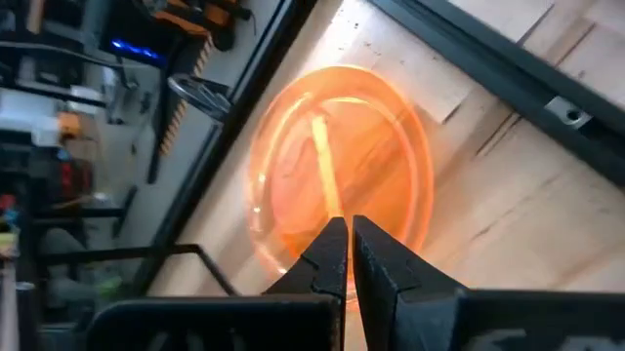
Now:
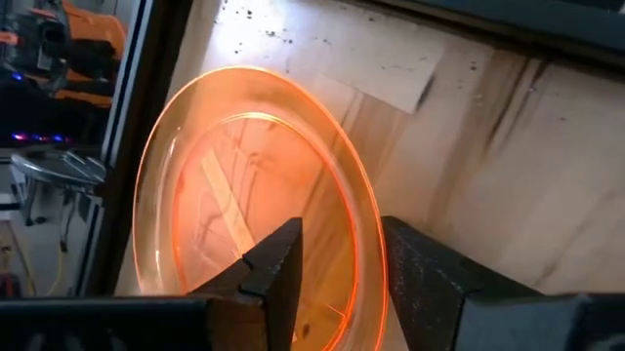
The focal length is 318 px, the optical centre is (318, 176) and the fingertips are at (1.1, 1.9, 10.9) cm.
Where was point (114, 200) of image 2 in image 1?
[229, 125]
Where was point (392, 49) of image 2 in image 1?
[440, 81]
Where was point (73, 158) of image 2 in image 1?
[205, 90]
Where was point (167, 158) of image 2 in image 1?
[288, 112]
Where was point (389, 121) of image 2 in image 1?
[427, 124]
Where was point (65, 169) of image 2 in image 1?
[205, 98]
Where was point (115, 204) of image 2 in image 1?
[228, 128]
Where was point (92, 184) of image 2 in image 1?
[219, 112]
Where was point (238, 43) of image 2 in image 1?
[343, 43]
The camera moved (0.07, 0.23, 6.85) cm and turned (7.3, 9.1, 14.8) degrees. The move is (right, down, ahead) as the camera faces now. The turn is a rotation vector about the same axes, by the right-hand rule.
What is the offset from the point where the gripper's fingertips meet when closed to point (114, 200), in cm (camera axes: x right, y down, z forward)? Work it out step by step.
Same point in image 1: (229, 125)
Lens distortion: small
Corrected for the turn = (229, 125) rotated by (-7.3, -9.1, -14.8) degrees = (167, 196)
Parallax in x = 167 − 114 = 53 px
Pixels from centre = 167 − 318 = -151 px
Depth = (focal length × move right − pixels from centre × move ahead) / parallax = (318 × 0.07 − (-151) × 6.85) / 53 = (22.26 − (-1034.35)) / 53 = 1056.61 / 53 = 19.9 cm
Right of the camera ≈ -13.0 cm
Down from the camera ≈ 1.5 cm
Offset = (right, down, depth) − fingertips = (-13.0, 1.5, 19.9) − (1.1, 1.9, 10.9) = (-14.1, -0.4, 9.0) cm
Between the fingers? no
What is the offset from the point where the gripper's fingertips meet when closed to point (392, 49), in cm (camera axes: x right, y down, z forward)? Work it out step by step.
Same point in image 1: (440, 81)
Lens distortion: small
Corrected for the turn = (440, 81) rotated by (-7.3, -9.1, -14.8) degrees = (362, 107)
Parallax in y = 107 − 49 = 58 px
Pixels from centre = 107 − 176 = -69 px
Depth = (focal length × move down − pixels from centre × move ahead) / parallax = (318 × 0.23 − (-69) × 6.85) / 58 = (73.14 − (-472.65)) / 58 = 545.79 / 58 = 9.4 cm
Right of the camera = (x − centre x) × depth / focal length = (392 − 318) × 9.4 / 318 = 2.2 cm
Down from the camera = (y − centre y) × depth / focal length = (49 − 176) × 9.4 / 318 = -3.8 cm
Offset = (right, down, depth) − fingertips = (2.2, -3.8, 9.4) − (1.1, 1.9, 10.9) = (1.1, -5.7, -1.5) cm
Between the fingers? no
